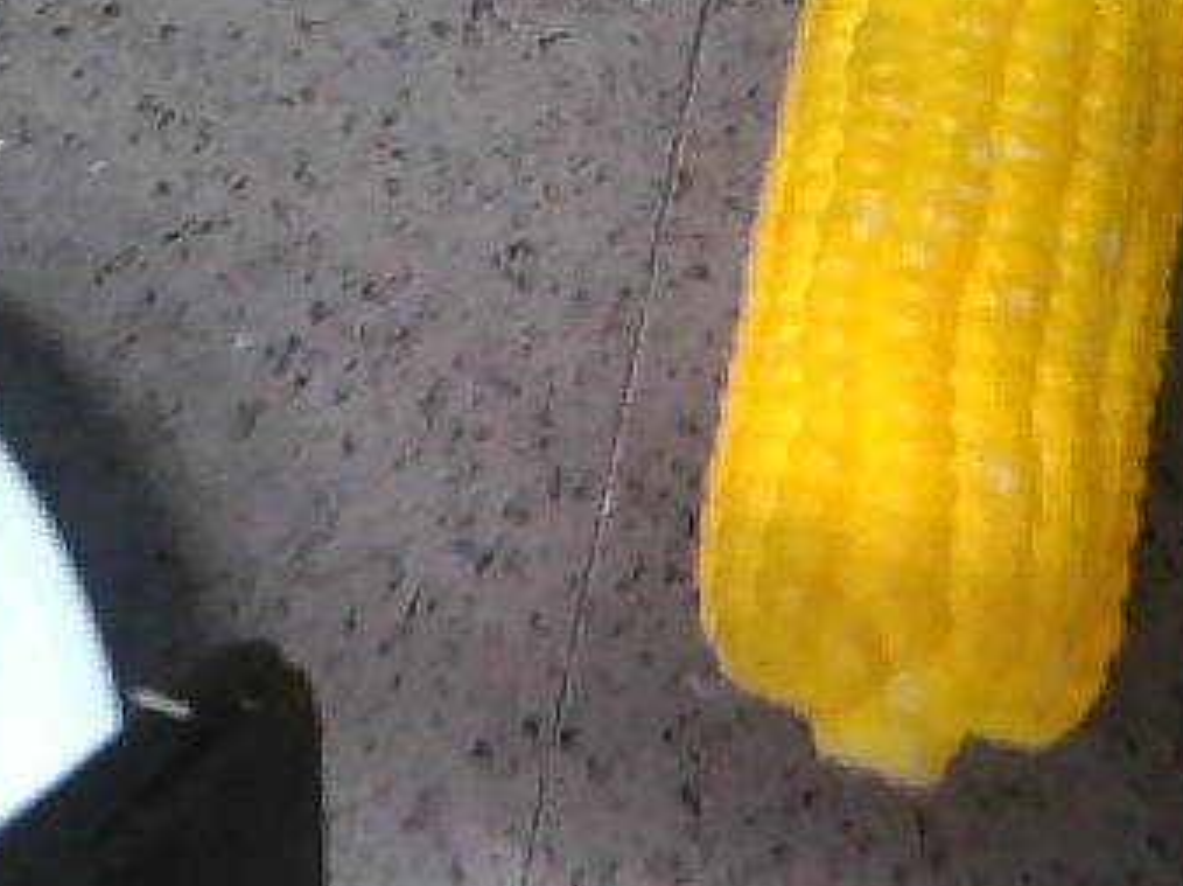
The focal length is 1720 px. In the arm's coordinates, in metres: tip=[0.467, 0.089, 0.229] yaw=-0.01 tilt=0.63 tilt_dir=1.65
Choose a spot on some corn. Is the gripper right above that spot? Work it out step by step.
Corn: pixel (953, 316)
Spot straight below the gripper: (862, 760)
Gap right in the picture ≈ 0.012 m
Gap up in the picture ≈ 0.045 m
Picture right, in the arm's axes = (cos(yaw), sin(yaw)) = (cos(-0.01), sin(-0.01)) = (1.000, -0.010)
Picture up, in the arm's axes = (-sin(yaw), cos(yaw)) = (0.010, 1.000)
Move = gap right * picture right + gap up * picture up = 0.012 * (1.000, -0.010) + 0.045 * (0.010, 1.000) = (0.012, 0.045) m
New position = tip + move = (0.467, 0.089) + (0.012, 0.045) = (0.479, 0.134) m
Length of the move = sqrt(0.012^2 + 0.045^2) = 0.047 m
Lined up (within 0.02 m)? 0.047 >= 0.02, so no
